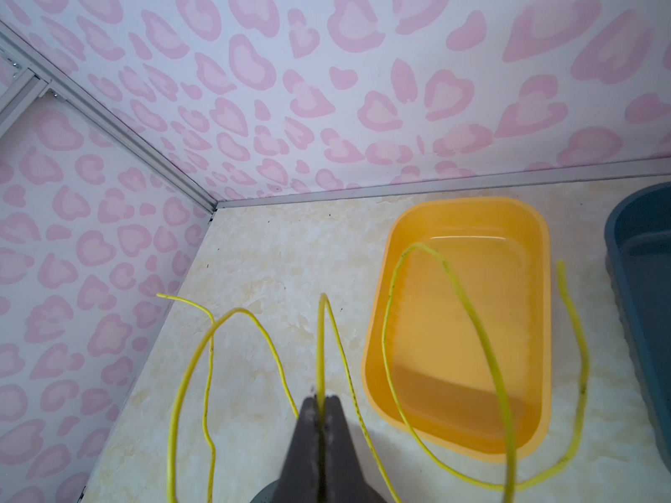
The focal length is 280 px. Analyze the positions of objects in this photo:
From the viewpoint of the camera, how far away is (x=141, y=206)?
649 millimetres

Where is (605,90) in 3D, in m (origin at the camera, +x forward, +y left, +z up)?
(0.306, -0.275, 0.155)

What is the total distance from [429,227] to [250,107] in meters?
0.332

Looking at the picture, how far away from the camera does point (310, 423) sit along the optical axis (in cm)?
7.8

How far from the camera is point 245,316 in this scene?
515 mm

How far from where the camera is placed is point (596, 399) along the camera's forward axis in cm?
27.0

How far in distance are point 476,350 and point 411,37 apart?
329 millimetres

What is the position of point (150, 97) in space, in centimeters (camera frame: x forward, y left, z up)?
(49.7, 34.1, 26.5)

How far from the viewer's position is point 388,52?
0.329 m

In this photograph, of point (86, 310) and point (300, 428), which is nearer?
point (300, 428)

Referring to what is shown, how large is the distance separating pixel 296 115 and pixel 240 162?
0.667ft

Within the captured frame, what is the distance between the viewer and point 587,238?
32.9 cm

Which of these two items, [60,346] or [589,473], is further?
[60,346]

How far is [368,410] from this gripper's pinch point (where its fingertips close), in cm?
29.3

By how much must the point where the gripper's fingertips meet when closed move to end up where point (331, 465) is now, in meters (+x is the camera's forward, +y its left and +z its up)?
(-0.029, -0.006, 0.004)

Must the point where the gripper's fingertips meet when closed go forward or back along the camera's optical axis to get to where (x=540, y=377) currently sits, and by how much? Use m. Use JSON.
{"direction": "forward", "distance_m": 0.151}

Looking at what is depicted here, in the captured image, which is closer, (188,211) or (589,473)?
(589,473)

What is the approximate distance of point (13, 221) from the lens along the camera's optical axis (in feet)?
1.555

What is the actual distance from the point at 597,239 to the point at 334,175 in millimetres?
382

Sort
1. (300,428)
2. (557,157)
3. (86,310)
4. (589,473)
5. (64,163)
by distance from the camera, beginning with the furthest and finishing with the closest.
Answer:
(86,310) → (64,163) → (557,157) → (589,473) → (300,428)

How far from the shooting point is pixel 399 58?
0.332 metres

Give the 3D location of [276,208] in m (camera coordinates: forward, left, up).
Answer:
(0.616, 0.132, 0.089)

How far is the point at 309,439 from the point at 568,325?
1.103 ft

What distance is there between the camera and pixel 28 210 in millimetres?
489

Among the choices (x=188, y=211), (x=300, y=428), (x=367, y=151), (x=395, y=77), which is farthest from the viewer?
(x=188, y=211)

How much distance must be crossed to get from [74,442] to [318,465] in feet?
2.647

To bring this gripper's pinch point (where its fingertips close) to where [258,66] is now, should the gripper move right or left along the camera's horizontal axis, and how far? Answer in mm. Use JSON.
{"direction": "left", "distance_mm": 102}
